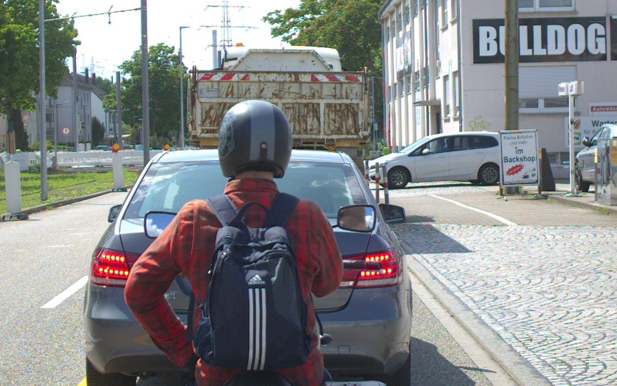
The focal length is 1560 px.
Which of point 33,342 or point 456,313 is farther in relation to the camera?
point 456,313

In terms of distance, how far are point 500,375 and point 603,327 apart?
7.17 feet

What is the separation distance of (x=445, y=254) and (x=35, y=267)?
517cm

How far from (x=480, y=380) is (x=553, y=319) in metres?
2.91

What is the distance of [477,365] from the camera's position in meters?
10.7

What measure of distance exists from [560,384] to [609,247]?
10620 millimetres

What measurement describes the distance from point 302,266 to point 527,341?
7.09 meters

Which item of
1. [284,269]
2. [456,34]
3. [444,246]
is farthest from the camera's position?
[456,34]

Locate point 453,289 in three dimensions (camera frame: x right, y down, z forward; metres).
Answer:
(1.46, 0.97, 15.68)

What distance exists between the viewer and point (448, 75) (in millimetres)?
59295

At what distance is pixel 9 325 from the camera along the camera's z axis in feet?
42.2

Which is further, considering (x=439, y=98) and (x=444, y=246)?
(x=439, y=98)

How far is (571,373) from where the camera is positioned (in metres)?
10.00

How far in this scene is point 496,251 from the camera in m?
20.3

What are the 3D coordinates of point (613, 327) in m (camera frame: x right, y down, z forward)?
(2.39, 1.04, 12.20)

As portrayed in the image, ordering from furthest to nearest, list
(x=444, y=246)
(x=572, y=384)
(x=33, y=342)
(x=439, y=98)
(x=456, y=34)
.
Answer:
(x=439, y=98) > (x=456, y=34) > (x=444, y=246) > (x=33, y=342) > (x=572, y=384)

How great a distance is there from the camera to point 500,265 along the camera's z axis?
18113mm

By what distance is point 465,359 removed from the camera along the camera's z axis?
435 inches

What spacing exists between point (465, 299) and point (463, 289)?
774mm

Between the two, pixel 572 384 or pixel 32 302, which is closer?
pixel 572 384

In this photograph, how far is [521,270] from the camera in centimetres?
1738

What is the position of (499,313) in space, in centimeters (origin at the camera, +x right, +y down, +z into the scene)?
(164, 103, 1340)

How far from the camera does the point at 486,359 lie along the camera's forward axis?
11070 millimetres
